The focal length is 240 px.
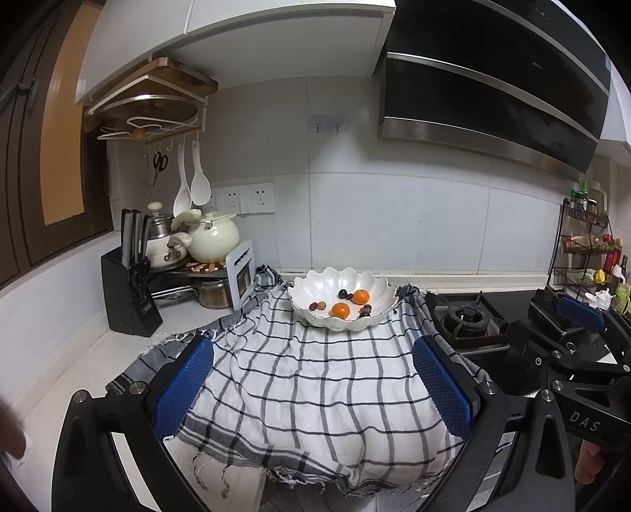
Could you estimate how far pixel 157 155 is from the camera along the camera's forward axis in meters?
0.574

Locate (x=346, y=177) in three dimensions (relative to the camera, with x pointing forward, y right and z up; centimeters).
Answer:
(66.3, 9.8, 25.9)

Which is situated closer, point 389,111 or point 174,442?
point 174,442

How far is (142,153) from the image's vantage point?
1.879 feet

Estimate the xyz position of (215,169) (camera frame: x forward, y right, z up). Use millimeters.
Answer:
(682, -306, 312)

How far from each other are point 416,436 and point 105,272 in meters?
0.739

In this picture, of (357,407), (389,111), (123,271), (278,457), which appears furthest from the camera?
(389,111)

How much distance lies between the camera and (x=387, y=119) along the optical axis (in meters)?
0.485

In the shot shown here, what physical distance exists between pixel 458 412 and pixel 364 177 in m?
0.676

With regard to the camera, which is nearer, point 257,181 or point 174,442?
point 174,442

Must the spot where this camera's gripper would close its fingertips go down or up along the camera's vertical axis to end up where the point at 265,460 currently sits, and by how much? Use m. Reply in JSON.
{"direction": "down", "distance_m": 0.233}

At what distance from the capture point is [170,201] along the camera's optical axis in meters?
0.642

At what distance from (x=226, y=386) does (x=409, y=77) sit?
0.769 metres

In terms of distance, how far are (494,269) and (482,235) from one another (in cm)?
15.6

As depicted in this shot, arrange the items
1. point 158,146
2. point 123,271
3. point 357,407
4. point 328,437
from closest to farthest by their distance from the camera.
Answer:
1. point 328,437
2. point 357,407
3. point 123,271
4. point 158,146

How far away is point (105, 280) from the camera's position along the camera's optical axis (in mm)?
450

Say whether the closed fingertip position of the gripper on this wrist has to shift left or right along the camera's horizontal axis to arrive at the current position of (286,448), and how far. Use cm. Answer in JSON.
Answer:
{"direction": "left", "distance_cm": 3.7}

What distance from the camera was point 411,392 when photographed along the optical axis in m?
0.372

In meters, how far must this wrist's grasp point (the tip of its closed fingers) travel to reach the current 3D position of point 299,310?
0.427

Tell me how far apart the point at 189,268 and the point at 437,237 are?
2.469 feet

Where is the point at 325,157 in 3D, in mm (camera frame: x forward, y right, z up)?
(645, 36, 316)

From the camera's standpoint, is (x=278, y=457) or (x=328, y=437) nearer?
(x=278, y=457)

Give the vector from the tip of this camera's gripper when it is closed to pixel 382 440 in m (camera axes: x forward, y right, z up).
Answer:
(0.155, 0.106, -0.224)

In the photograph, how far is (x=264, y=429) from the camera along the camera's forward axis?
1.019 feet

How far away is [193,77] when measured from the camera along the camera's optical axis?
371 mm

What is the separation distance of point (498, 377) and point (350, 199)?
60.6 cm

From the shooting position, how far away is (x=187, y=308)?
26.09 inches
